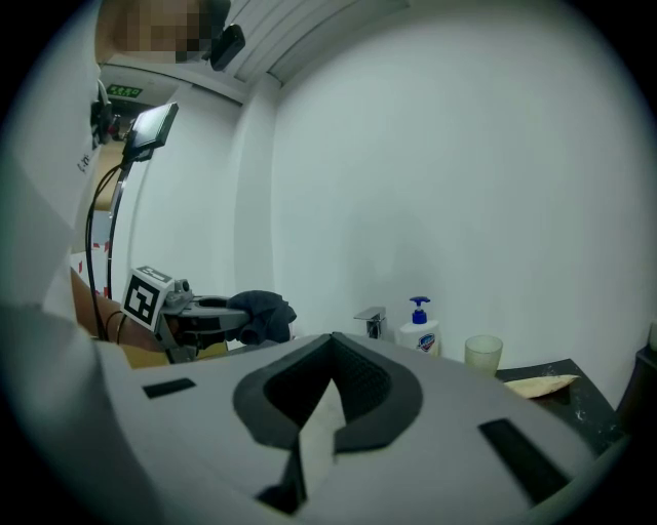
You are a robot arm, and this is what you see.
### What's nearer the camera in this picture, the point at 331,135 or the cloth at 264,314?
the cloth at 264,314

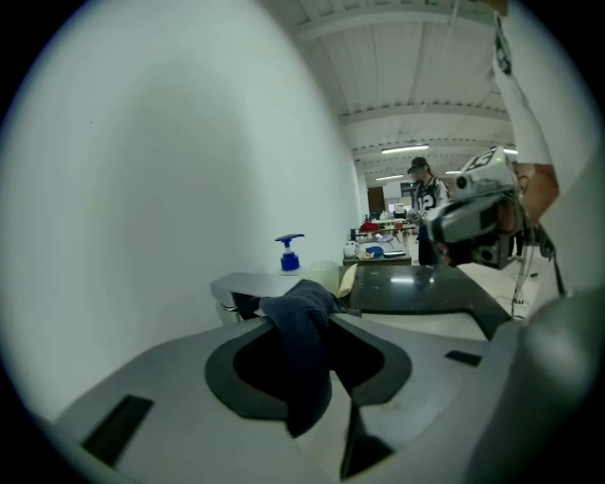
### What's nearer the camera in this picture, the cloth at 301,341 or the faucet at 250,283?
the cloth

